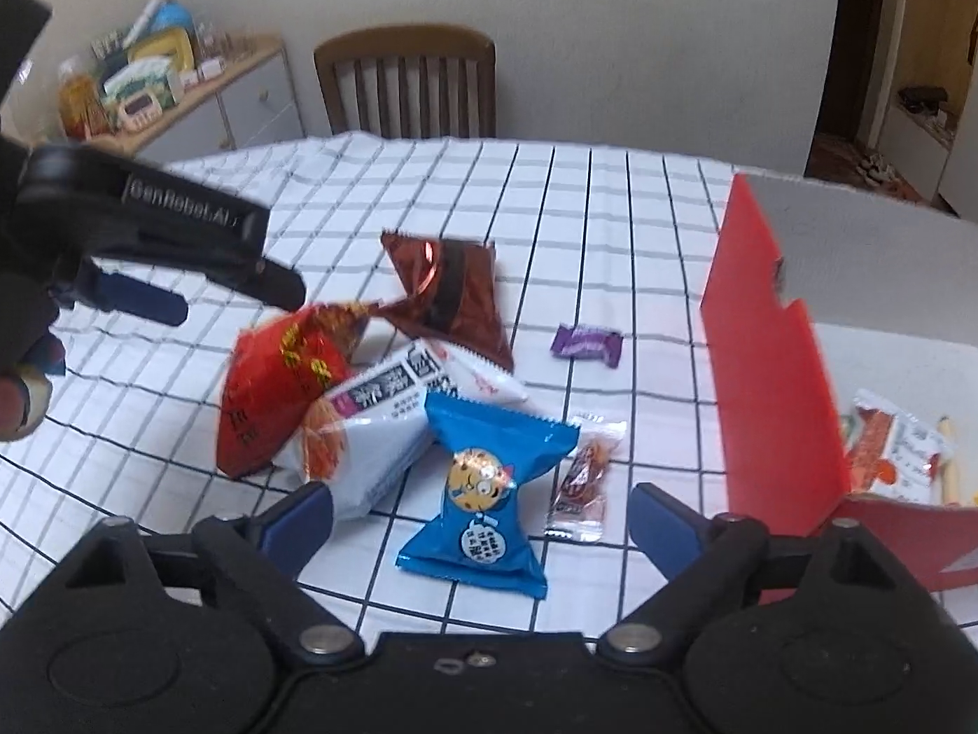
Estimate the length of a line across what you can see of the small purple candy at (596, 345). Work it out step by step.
Real size ≈ 4.0 cm
Edges: (555, 337), (620, 351)
Size in the image = √((620 - 555)² + (351 - 337)²) = 66 px
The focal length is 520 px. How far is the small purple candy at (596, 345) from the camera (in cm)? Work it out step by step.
Distance from the camera = focal length · real size / size in the image = 520 · 4.0 / 66 = 31.5 cm
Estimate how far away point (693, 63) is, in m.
0.906
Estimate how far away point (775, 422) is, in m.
0.184
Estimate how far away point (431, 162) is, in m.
0.483
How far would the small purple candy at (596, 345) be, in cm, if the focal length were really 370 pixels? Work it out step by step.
Distance from the camera = focal length · real size / size in the image = 370 · 4.0 / 66 = 22.4 cm
